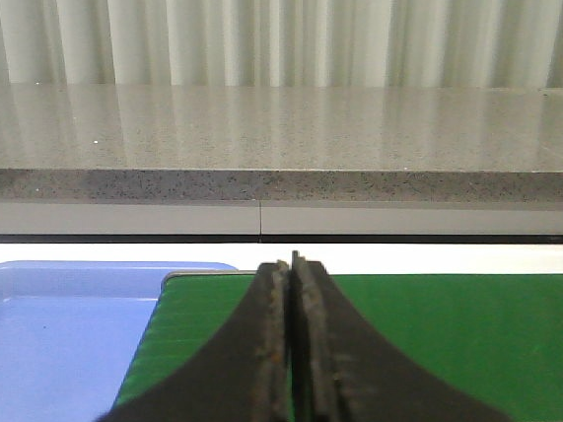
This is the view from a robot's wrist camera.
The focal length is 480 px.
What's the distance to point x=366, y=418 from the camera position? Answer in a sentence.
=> The camera's distance to point x=366, y=418 comes out to 61 millimetres.
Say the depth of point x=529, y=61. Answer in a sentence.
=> From where the picture was taken, point x=529, y=61 is about 1001 millimetres away.
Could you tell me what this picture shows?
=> A dark, blurry gripper hangs over a flat green surface, with a pale blue tray-like object to the left and a speckled stone counter behind.
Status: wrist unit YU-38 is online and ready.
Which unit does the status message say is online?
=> Unit YU-38
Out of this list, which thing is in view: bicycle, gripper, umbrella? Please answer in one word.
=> Gripper
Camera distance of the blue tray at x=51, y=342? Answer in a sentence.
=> The camera is separated from the blue tray at x=51, y=342 by 424 millimetres.
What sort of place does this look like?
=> Indoors, by a speckled countertop
